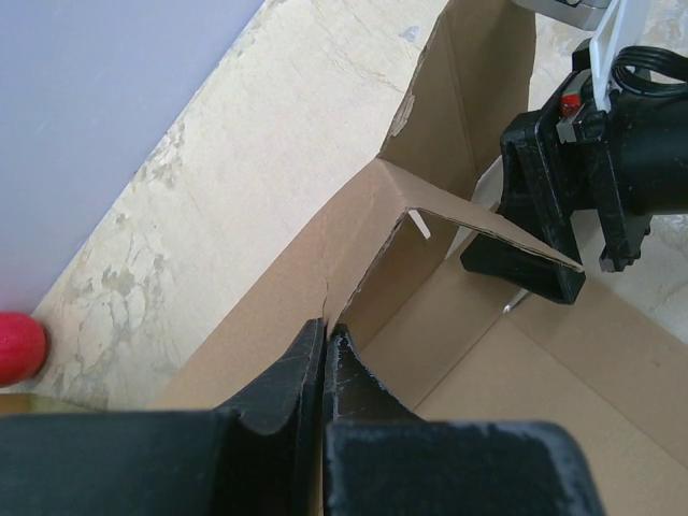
Q: Compared to point [446, 259], how much farther from the lens is point [99, 283]?
A: 4.7 inches
Q: Compared to point [344, 80], how much farther from the lens is point [45, 304]?
A: 2.7 inches
Q: Compared to point [513, 321], how much farther from the lens is point [89, 271]?
A: 6.0 inches
Q: In this picture, how far from the camera is point [114, 132]?
A: 16.6 inches
